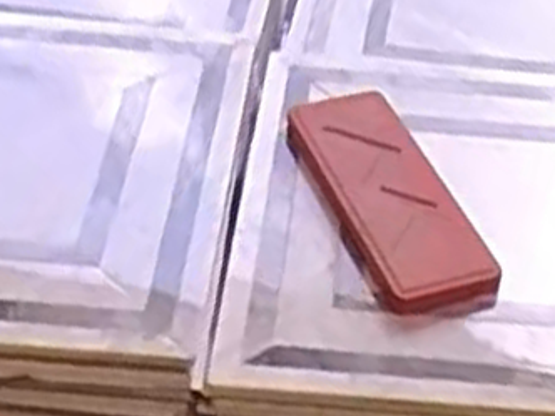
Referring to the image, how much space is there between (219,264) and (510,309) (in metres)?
0.221

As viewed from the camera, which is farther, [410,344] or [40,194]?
[40,194]

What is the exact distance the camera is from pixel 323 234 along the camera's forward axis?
1.002 m

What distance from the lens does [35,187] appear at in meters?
1.030

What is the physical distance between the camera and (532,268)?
96.5 cm

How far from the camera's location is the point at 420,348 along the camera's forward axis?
0.905 m

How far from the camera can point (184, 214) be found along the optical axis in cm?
101.8

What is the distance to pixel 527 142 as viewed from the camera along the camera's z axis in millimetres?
1094

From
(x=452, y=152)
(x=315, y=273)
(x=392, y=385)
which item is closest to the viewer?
(x=392, y=385)

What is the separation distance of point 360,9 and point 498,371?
27.17 inches

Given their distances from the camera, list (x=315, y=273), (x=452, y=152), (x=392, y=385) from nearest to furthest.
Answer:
1. (x=392, y=385)
2. (x=315, y=273)
3. (x=452, y=152)

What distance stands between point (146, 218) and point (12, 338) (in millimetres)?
154

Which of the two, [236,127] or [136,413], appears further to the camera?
[236,127]

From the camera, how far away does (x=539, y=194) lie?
1034mm

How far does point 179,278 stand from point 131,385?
95 mm

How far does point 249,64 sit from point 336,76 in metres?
0.083

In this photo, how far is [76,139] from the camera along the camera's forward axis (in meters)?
1.081

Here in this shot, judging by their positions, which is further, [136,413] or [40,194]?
[40,194]

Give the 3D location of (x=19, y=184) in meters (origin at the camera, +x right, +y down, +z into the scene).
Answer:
(-0.204, -0.019, 1.036)

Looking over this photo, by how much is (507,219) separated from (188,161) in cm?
26.6

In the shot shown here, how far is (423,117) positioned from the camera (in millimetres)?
1132

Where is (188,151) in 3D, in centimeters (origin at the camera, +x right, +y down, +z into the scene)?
(-7.4, -4.7, 107.2)

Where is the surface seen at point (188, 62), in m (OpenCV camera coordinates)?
(-0.081, -0.132, 1.170)
